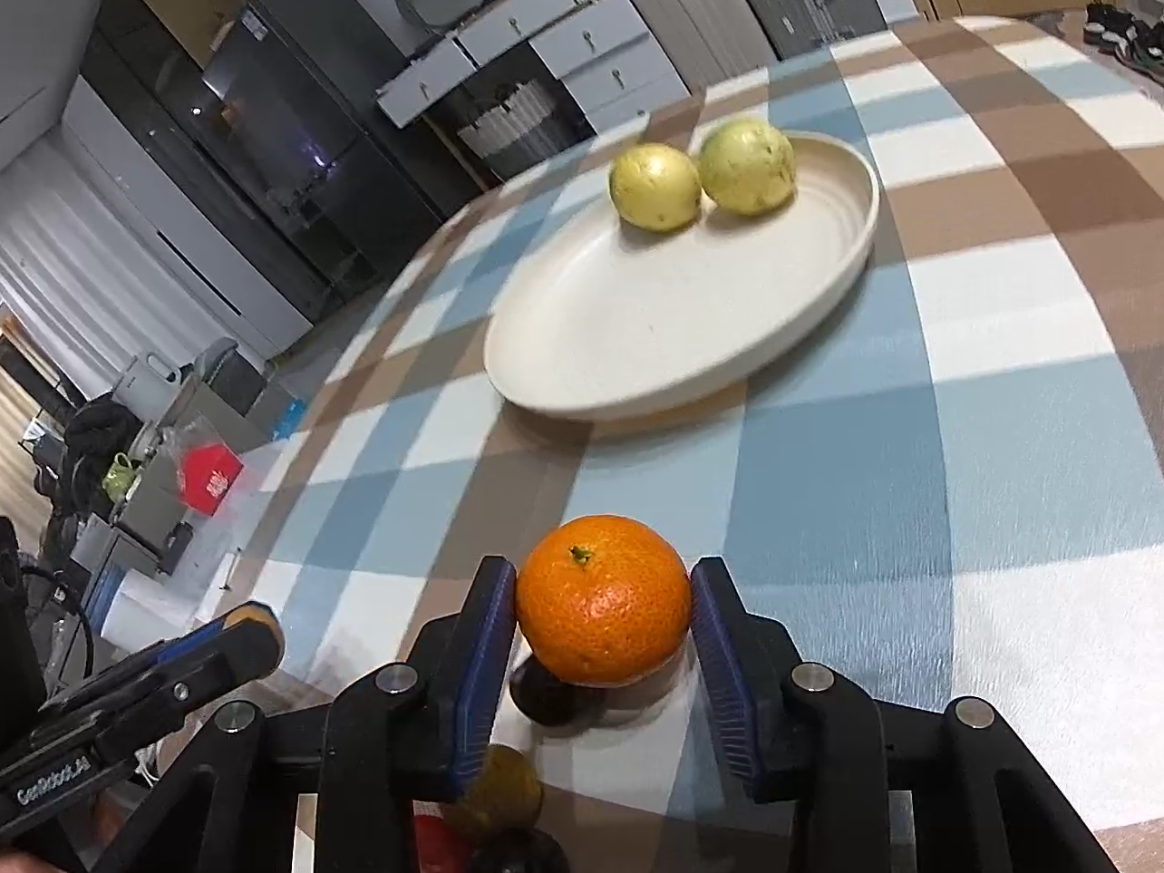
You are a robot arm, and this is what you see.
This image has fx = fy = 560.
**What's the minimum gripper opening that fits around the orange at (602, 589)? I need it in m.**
0.038 m

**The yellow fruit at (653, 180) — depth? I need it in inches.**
10.4 in

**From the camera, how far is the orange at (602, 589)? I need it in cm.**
11.3 cm

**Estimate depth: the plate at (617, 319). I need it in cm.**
26.6 cm

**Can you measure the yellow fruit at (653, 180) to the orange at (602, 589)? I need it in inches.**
8.9 in

